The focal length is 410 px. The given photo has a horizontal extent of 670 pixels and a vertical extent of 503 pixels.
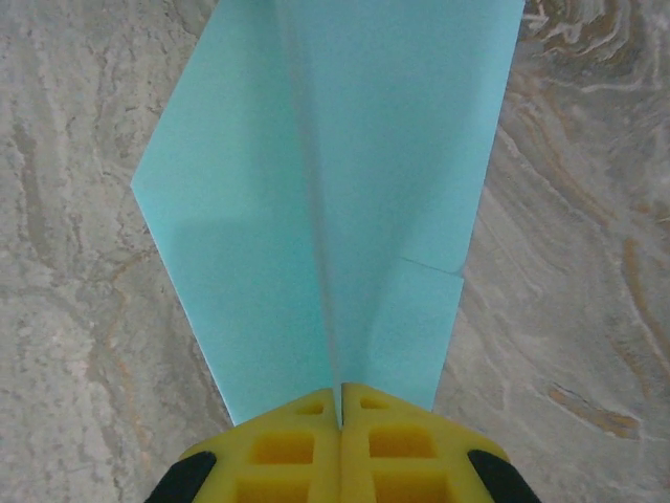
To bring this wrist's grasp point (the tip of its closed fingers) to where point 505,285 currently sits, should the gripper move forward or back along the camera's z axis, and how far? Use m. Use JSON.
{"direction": "forward", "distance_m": 0.020}

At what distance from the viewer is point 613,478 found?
0.331 feet

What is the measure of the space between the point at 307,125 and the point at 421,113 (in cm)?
3.4

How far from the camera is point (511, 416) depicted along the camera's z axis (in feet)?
0.342

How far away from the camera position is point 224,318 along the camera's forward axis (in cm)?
10.7

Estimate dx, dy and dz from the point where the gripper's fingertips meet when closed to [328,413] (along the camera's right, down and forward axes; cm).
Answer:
(-0.3, -0.5, -1.6)

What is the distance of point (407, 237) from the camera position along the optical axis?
0.368 ft

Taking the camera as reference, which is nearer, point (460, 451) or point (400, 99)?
point (460, 451)

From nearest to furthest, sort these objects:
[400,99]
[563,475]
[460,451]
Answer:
1. [460,451]
2. [563,475]
3. [400,99]

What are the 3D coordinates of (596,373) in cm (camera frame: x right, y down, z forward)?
(6.9, 3.2, 10.7)

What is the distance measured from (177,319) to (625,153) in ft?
0.460

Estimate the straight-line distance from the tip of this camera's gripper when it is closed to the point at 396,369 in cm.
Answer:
1.8

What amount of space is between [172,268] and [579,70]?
14.0cm

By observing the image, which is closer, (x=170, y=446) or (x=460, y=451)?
(x=460, y=451)

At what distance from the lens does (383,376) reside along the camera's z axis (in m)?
0.103

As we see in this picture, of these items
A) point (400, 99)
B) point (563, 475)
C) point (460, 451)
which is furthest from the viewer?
point (400, 99)

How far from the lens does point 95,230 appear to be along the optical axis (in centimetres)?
11.5

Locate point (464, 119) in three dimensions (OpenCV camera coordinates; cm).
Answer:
(3.8, -3.9, 12.2)

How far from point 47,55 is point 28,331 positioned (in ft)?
0.286

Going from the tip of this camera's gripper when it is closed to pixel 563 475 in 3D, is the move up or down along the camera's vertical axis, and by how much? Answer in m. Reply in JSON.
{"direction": "down", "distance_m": 0.020}

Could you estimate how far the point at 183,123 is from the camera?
0.123 m

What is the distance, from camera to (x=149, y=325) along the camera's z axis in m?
0.109

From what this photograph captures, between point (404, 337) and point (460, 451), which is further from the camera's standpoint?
point (404, 337)

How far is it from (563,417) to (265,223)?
3.69 inches

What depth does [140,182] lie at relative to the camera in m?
0.118

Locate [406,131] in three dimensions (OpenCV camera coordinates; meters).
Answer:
(0.021, -0.035, 0.120)

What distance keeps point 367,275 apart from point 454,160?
0.140 feet
